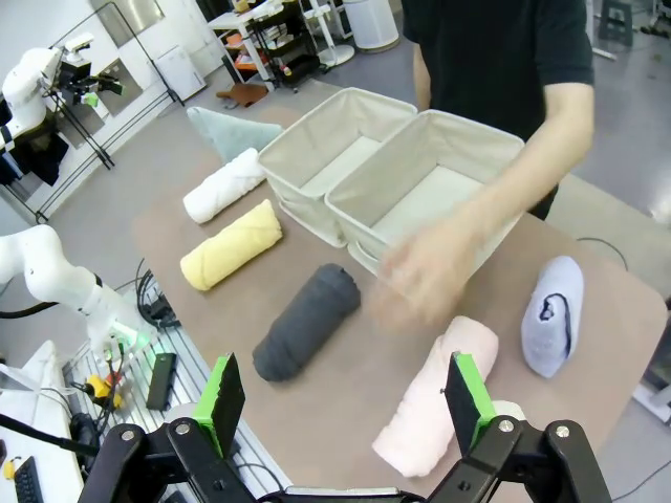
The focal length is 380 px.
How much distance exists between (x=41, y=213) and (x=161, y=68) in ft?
6.739

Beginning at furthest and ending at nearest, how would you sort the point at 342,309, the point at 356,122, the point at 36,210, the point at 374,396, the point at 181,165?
the point at 36,210 > the point at 181,165 > the point at 356,122 > the point at 342,309 > the point at 374,396

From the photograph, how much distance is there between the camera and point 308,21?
2.926 metres

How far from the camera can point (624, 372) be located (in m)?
0.425

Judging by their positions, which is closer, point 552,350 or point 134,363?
point 552,350

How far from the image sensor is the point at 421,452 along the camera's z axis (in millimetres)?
430

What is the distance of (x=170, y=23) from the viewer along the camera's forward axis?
3.257 metres

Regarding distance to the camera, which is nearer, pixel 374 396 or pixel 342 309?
pixel 374 396

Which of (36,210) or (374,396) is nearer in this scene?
(374,396)

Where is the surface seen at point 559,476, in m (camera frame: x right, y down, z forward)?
(0.059, 0.058, 0.079)

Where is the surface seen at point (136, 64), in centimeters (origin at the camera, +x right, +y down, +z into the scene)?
(-216.6, -207.5, 327.6)

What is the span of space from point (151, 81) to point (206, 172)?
11.281ft

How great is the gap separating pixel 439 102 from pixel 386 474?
701 millimetres

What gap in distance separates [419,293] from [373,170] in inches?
11.79

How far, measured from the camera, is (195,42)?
356.7 cm

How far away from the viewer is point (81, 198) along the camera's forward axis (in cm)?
332.5

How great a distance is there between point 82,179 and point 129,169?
839mm

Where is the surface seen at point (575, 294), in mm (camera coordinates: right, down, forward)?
(324, 49, 456)

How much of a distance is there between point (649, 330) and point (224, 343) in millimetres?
727

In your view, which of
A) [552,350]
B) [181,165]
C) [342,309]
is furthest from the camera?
[181,165]

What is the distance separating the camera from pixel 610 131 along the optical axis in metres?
1.763

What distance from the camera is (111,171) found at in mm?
3371

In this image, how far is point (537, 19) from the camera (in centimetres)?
45.1
